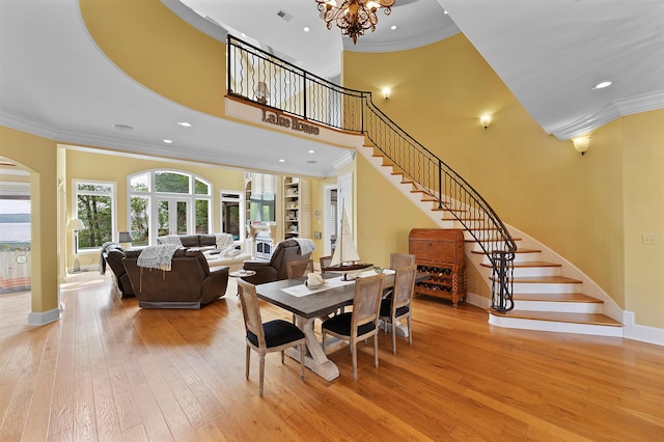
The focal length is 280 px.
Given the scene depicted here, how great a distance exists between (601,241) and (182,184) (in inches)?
427

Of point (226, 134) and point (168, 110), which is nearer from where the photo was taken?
point (168, 110)

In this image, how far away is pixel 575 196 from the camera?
171 inches

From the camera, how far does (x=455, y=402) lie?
222 cm

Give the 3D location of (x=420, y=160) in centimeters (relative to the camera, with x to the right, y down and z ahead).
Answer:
(206, -141, 643)

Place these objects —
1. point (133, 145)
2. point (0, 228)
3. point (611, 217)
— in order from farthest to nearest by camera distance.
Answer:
1. point (0, 228)
2. point (133, 145)
3. point (611, 217)

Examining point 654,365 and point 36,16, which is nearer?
point 36,16

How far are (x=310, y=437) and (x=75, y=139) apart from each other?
17.2 ft

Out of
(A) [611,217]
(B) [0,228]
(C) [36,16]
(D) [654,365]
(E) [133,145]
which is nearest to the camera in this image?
(C) [36,16]

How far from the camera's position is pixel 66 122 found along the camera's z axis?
392cm

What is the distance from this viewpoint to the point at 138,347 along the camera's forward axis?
3223 millimetres

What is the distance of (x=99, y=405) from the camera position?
2.21m

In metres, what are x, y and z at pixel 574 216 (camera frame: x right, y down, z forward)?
(3.81, -0.07, 4.36)

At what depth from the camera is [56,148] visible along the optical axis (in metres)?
4.14

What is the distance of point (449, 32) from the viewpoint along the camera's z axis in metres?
6.08

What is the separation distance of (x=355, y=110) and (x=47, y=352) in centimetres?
663

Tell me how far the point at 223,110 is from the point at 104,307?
12.8 ft

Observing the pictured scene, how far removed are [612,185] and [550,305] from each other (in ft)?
5.92

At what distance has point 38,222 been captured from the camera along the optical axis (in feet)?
12.7

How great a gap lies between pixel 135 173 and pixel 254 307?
340 inches

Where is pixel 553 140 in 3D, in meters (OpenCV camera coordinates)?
(3.72, -1.35, 4.65)

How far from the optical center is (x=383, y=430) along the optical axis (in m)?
1.93

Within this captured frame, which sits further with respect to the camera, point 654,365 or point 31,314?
point 31,314
